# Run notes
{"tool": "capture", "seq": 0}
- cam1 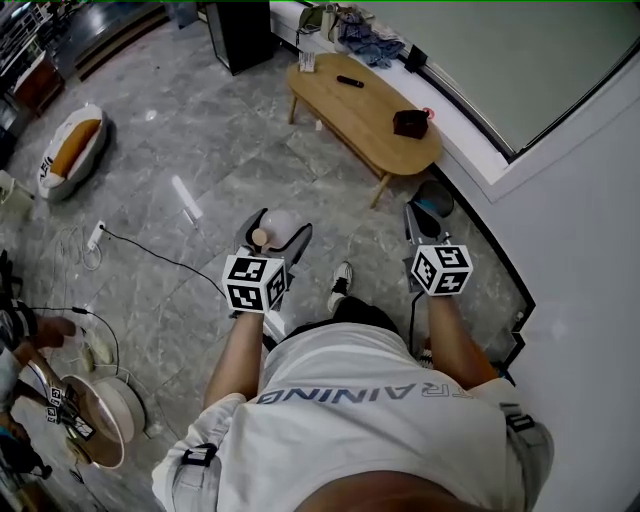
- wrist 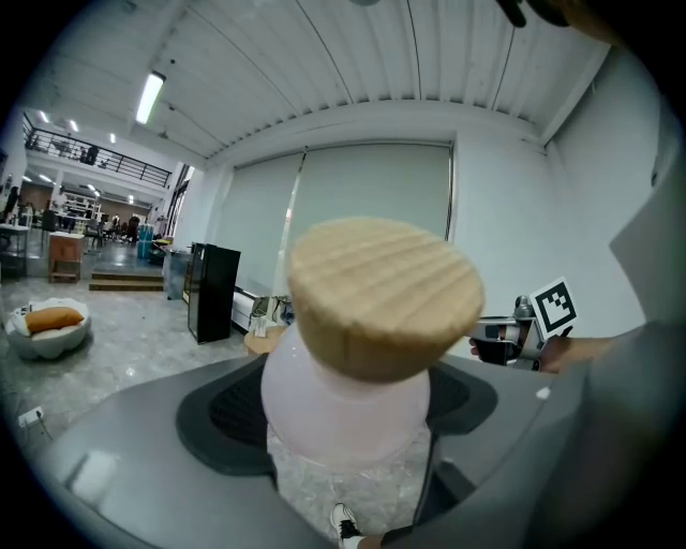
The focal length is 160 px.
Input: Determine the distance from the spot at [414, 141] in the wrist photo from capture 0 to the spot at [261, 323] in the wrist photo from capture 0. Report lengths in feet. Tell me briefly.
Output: My estimate is 7.4 feet.
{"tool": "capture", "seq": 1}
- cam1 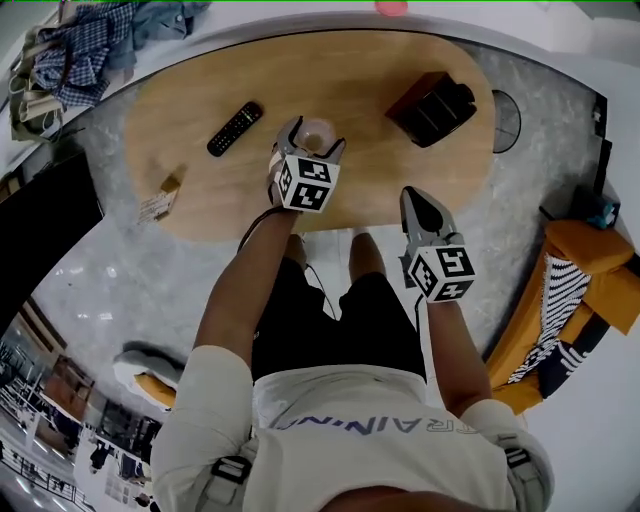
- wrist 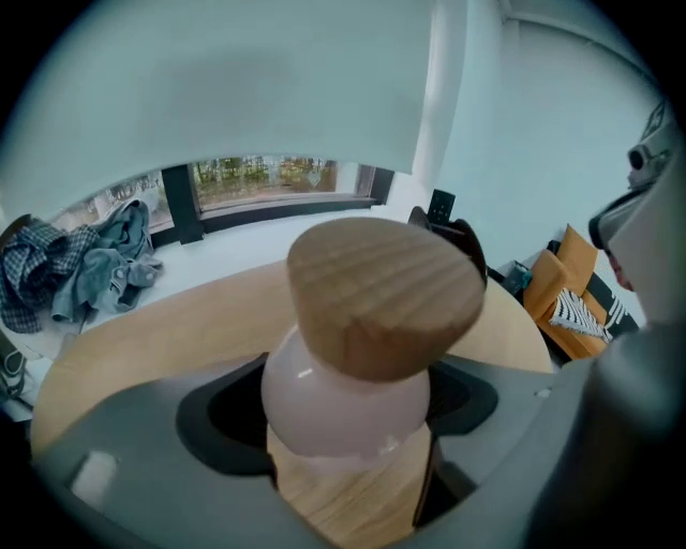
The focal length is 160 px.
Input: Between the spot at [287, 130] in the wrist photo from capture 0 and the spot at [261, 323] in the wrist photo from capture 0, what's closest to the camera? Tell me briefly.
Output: The spot at [261, 323] in the wrist photo from capture 0 is closer.
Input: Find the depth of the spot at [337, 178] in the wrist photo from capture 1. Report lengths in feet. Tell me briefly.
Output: Roughly 2.9 feet from the viewpoint.
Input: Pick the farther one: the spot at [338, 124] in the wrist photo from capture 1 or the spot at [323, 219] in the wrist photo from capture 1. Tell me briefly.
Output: The spot at [323, 219] in the wrist photo from capture 1, it's more distant.
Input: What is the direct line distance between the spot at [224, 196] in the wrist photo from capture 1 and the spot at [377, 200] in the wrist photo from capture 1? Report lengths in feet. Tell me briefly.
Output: I'd say 2.6 feet.
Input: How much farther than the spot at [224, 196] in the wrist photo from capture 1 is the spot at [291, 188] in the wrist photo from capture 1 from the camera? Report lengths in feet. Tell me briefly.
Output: Just about 0.6 feet.
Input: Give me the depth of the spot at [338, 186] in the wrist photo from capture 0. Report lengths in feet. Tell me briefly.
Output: It's about 5.5 feet away.
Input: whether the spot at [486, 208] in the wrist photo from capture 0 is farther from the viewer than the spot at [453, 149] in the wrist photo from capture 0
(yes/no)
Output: No
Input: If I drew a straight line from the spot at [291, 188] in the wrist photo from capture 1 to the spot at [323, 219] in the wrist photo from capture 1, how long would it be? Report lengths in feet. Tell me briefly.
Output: Roughly 0.9 feet.
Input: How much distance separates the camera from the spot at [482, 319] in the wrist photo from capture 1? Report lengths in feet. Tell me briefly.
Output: It's 0.8 feet away.
